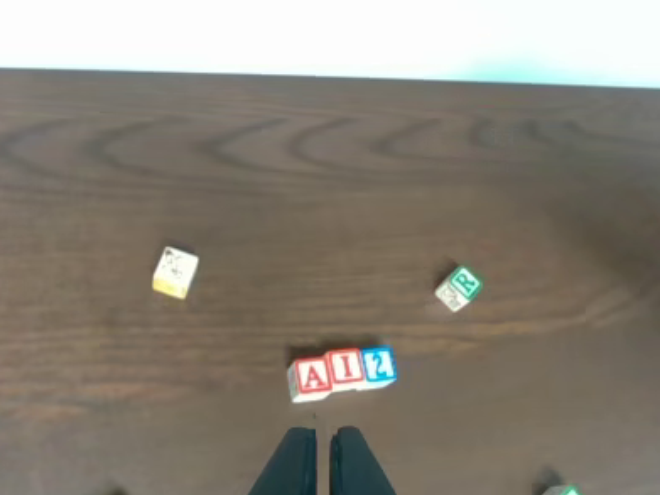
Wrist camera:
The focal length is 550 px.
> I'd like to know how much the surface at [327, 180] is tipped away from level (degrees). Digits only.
0
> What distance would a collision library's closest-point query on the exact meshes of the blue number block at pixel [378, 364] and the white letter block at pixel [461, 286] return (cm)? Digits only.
9.7
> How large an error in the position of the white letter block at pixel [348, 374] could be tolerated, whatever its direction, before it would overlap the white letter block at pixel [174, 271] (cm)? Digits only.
13.1
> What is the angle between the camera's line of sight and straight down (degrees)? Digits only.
32
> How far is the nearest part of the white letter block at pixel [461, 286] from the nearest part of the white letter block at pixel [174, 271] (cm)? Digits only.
24.0
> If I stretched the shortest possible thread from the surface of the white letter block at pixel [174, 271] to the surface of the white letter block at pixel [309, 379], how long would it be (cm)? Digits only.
10.8
